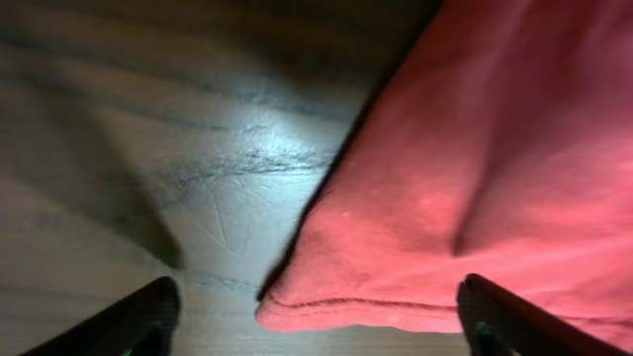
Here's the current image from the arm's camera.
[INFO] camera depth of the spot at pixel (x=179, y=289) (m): 0.11
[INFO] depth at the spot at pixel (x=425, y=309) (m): 0.13
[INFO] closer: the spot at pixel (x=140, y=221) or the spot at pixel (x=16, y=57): spot at pixel (x=16, y=57)
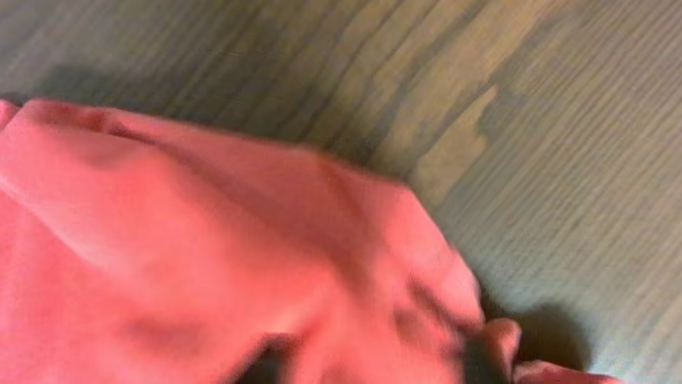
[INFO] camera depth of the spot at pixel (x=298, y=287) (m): 0.19
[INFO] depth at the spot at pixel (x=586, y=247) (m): 0.20
